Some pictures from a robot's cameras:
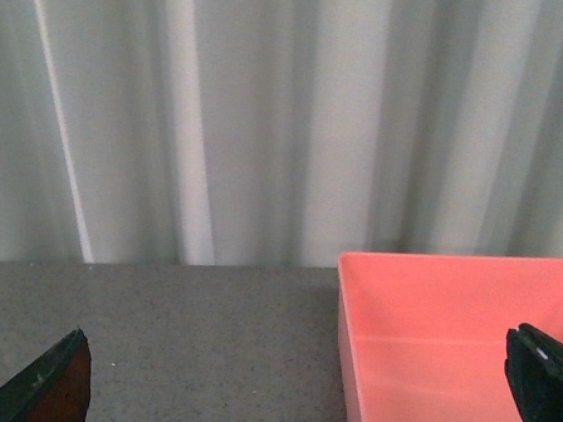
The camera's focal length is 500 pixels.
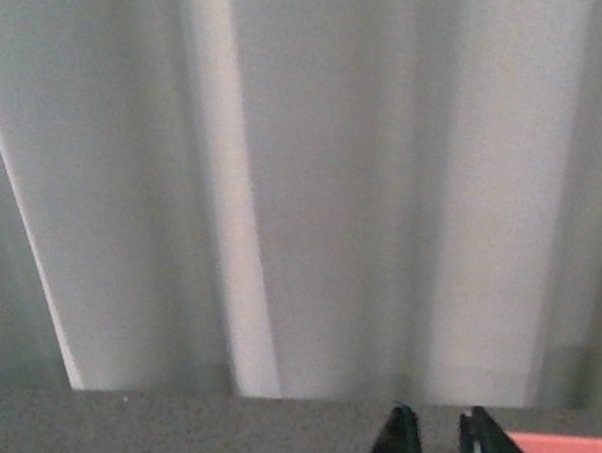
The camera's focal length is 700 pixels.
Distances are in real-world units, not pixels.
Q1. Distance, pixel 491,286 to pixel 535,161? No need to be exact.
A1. Approximately 10 cm.

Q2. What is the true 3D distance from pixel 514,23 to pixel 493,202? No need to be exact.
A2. Approximately 12 cm.

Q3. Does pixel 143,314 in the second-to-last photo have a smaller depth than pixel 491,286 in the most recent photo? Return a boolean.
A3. False

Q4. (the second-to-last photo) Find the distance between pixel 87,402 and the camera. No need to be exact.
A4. Approximately 9 cm.

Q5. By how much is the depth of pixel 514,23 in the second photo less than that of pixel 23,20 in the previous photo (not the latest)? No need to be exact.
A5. 16 cm.

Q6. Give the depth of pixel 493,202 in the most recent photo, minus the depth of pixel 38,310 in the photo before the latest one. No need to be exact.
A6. -11 cm.

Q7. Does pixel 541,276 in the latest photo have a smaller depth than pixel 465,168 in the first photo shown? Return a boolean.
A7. True

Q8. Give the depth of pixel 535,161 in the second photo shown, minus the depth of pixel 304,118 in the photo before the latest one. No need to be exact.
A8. -17 cm.

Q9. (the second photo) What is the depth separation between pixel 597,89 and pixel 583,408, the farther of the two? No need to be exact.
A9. Approximately 16 cm.

